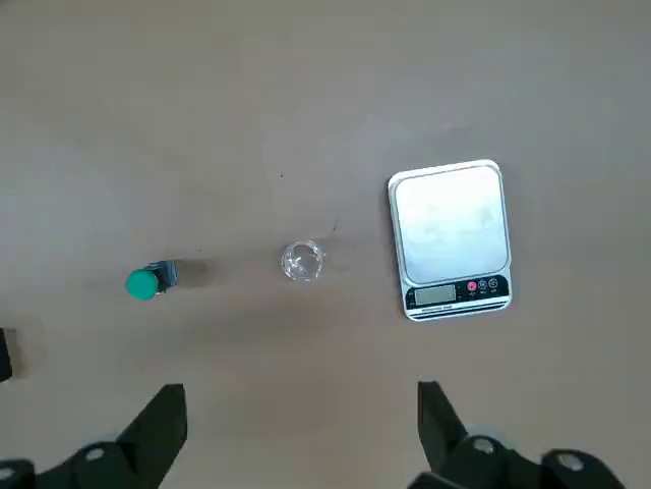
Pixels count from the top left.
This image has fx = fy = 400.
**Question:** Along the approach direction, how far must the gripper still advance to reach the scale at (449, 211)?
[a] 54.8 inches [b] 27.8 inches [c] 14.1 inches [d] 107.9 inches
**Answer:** c

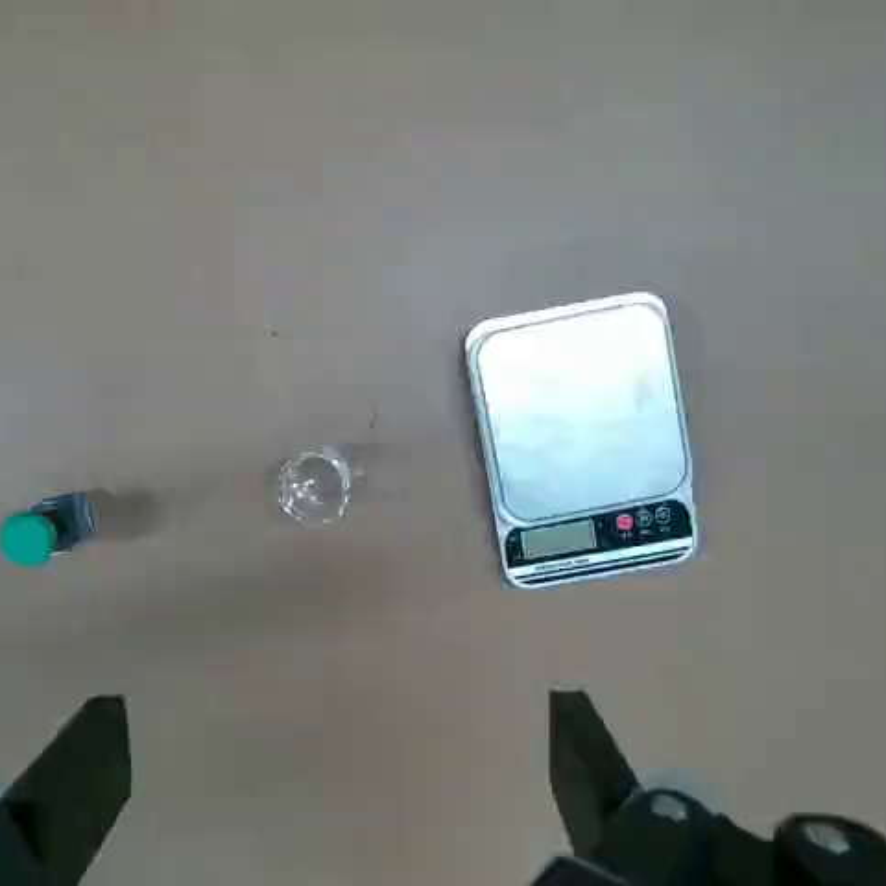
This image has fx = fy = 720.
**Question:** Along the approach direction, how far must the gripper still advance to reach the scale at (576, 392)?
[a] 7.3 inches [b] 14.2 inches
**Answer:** b

